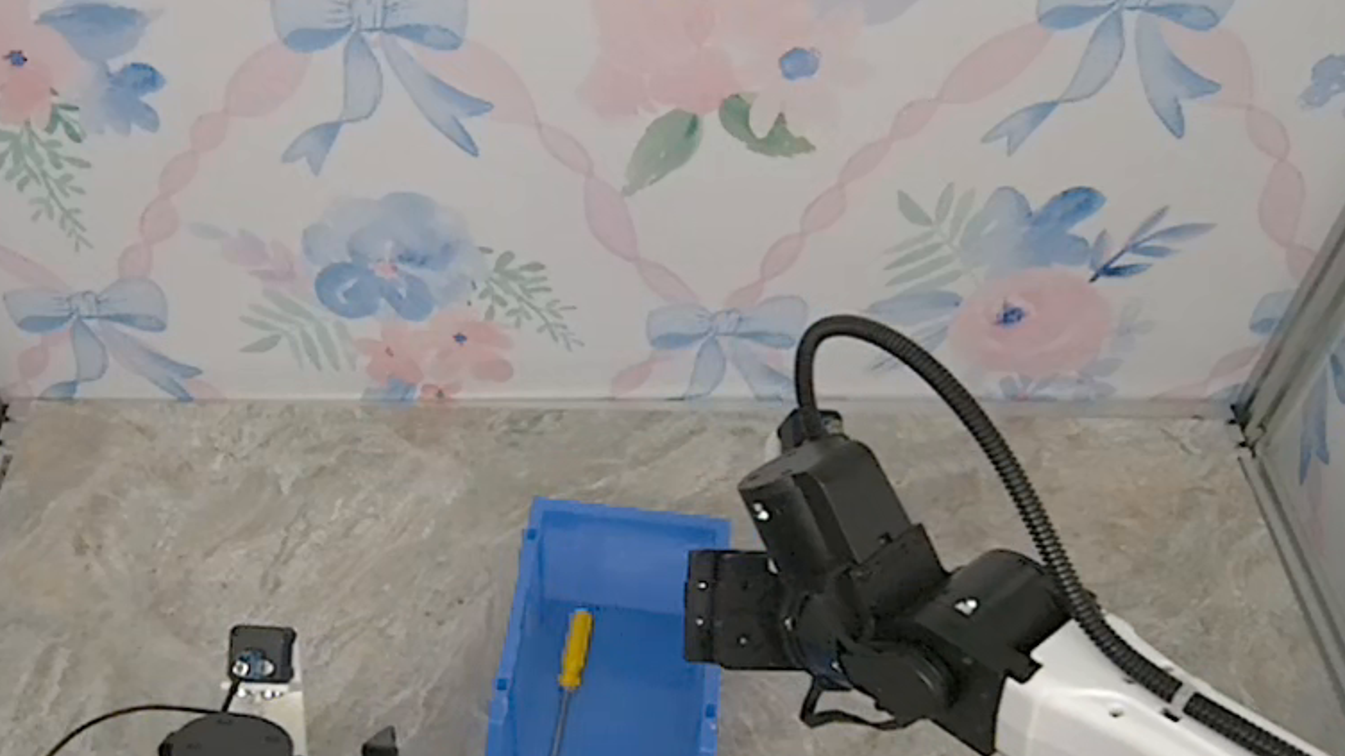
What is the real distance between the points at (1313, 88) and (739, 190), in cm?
43.4
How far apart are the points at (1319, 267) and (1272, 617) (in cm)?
30.1
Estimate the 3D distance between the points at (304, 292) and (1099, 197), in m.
0.668
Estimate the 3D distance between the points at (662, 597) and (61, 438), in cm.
56.5
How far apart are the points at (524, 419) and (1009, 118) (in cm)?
47.4
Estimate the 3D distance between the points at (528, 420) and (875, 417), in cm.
31.8
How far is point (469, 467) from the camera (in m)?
1.184
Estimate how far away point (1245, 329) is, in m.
1.191
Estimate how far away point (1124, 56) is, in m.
0.996
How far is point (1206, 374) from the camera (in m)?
1.238
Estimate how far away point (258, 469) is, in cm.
118.5
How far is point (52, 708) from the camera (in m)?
1.030
